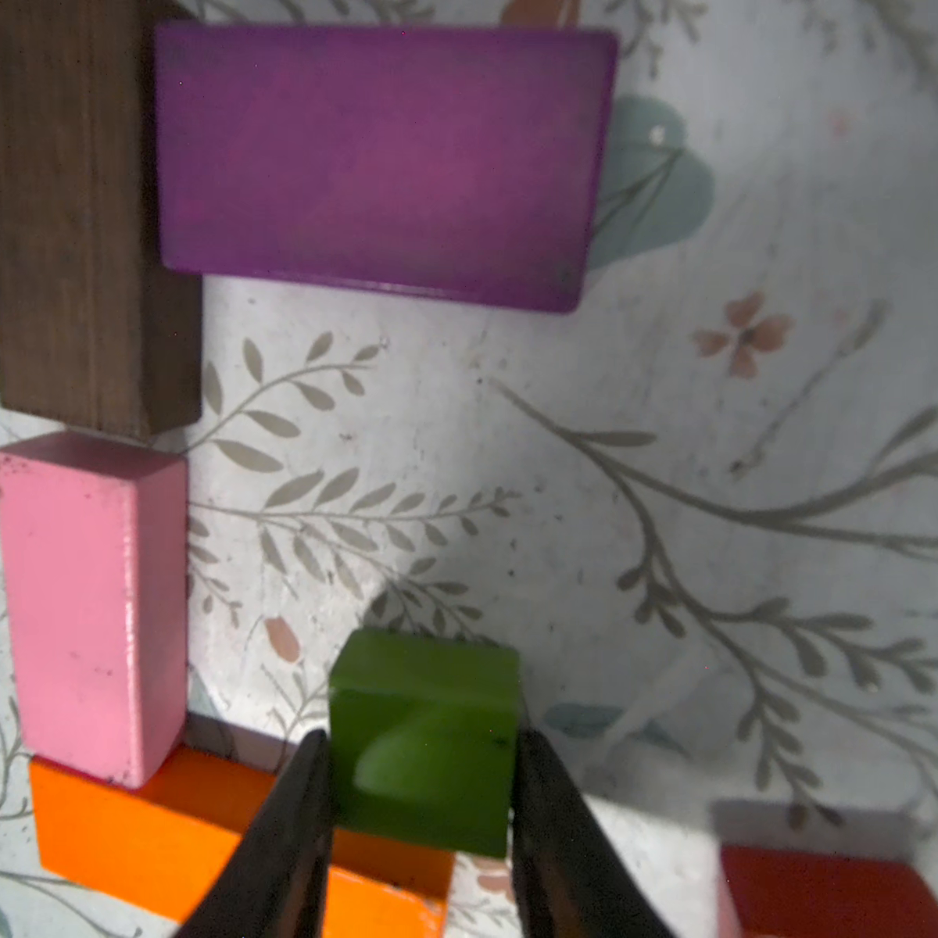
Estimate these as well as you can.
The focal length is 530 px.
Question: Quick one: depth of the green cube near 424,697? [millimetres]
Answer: 81 mm

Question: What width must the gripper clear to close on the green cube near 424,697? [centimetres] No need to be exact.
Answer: 3 cm

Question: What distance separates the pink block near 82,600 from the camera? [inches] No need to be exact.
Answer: 4 in

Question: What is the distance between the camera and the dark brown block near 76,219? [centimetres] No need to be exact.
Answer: 8 cm

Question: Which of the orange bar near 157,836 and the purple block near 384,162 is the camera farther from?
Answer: The orange bar

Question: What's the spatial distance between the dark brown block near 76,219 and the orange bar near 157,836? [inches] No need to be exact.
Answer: 4 in

